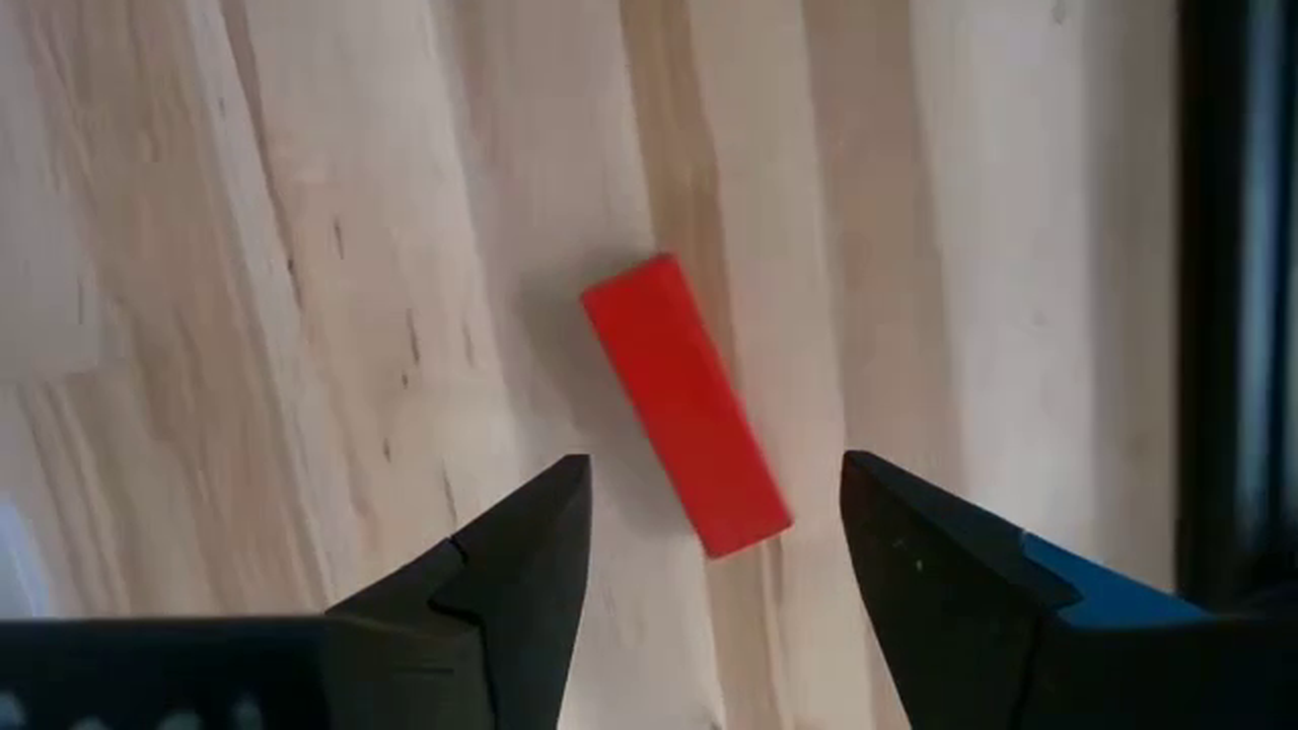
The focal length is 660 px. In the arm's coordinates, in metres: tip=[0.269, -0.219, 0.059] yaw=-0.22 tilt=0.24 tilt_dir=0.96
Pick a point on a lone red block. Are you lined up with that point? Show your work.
Lone red block: pixel (686, 406)
Spot straight below the gripper: (684, 410)
Error right in the picture ≈ 0.001 m
Error up in the picture ≈ 0.001 m
Picture right, in the arm's axes = (cos(yaw), sin(yaw)) = (cos(-0.22), sin(-0.22)) = (0.976, -0.218)
Picture up, in the arm's axes = (-sin(yaw), cos(yaw)) = (0.218, 0.976)
Move = error right × picture right + error up × picture up = 0.001 × (0.976, -0.218) + 0.001 × (0.218, 0.976) = (0.001, 0.001) m
Target = tip + move = (0.269, -0.219) + (0.001, 0.001) = (0.270, -0.218) m
Distance to move = √(0.001² + 0.001²) = 0.001 m
Lined up (within 0.02 m)? 0.001 < 0.02, so yes
